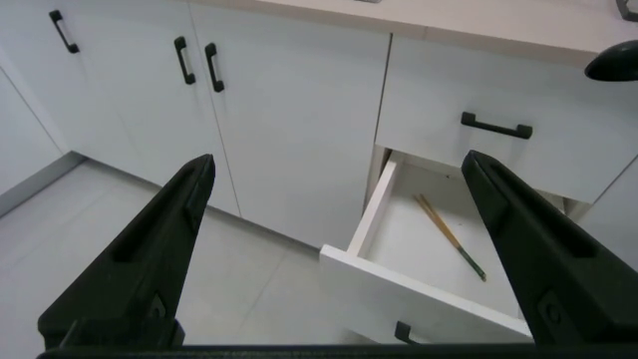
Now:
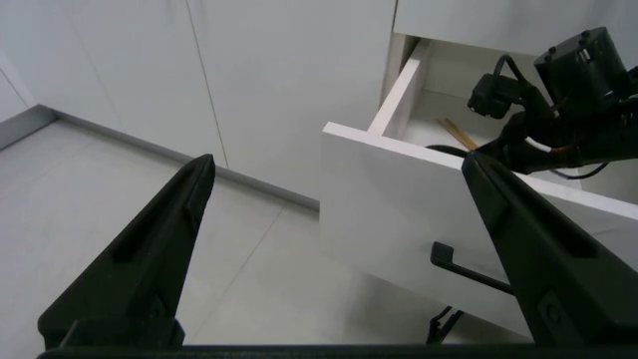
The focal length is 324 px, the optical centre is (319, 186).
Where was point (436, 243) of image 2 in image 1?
[398, 322]
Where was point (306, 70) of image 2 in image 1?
[308, 158]
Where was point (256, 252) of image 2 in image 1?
[265, 290]
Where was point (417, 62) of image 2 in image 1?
[394, 164]
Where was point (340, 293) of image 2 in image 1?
[335, 327]
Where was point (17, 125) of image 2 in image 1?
[52, 168]
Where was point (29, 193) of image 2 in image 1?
[67, 234]
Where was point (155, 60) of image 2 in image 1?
[181, 134]
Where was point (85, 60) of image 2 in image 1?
[118, 125]
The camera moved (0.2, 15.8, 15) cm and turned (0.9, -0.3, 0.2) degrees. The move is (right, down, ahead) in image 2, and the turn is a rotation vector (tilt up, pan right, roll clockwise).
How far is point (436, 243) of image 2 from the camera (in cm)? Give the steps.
Match in image 1: (398, 322)
Lens distortion: small
Without the rotation = (398, 322) rotated by (-0.9, 0.3, -0.2) degrees = (401, 328)
Parallax in y = 328 - 243 = 85 px
Pixels from centre = 328 - 186 = 142 px
Depth = (focal length · move down - pixels from centre · move ahead) / parallax = (324 · 15.8 - 142 · 15) / 85 = (5119.2 - 2130) / 85 = 2989.2 / 85 = 35.2 cm
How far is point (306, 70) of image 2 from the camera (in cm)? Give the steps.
Match in image 1: (308, 158)
Lens distortion: small
Without the rotation = (308, 158) rotated by (-0.9, 0.3, -0.2) degrees = (310, 163)
Parallax in y = 163 - 70 = 93 px
Pixels from centre = 163 - 186 = -23 px
Depth = (focal length · move down - pixels from centre · move ahead) / parallax = (324 · 15.8 - (-23) · 15) / 93 = (5119.2 - (-345)) / 93 = 5464.2 / 93 = 58.8 cm
